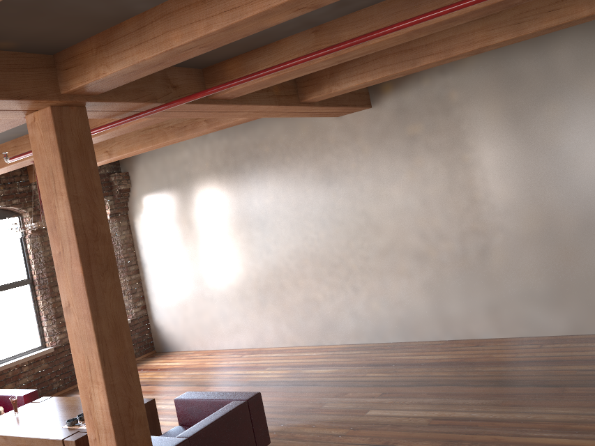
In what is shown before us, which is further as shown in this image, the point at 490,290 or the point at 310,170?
the point at 310,170

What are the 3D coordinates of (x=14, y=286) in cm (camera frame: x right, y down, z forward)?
(-407, 91, 901)

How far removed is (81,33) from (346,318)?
19.2ft

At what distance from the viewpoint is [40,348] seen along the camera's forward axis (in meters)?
9.24

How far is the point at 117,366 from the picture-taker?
4.30 m

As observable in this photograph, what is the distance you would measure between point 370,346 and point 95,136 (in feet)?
14.6

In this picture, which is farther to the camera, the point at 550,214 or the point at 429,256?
the point at 429,256

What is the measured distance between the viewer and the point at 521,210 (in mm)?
7109

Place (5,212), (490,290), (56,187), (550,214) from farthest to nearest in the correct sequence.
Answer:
1. (5,212)
2. (490,290)
3. (550,214)
4. (56,187)

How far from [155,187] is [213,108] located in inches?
197

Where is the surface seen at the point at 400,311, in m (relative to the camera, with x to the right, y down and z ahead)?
(1.34, 1.16, 8.15)

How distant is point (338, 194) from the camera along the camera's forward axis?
8.39 metres

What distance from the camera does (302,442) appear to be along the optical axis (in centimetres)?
563

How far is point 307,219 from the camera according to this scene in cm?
872

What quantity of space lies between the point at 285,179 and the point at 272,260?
123 centimetres

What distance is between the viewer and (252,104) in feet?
19.0

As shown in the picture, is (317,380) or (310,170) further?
(310,170)

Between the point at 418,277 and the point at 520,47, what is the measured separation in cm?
306

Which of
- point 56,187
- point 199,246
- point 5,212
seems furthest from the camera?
point 199,246

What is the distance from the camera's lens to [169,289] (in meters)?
10.4

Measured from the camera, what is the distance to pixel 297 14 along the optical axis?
10.8ft

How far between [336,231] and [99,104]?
4.65 m

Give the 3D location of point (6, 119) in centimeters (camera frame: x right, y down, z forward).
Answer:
(-211, -75, 448)
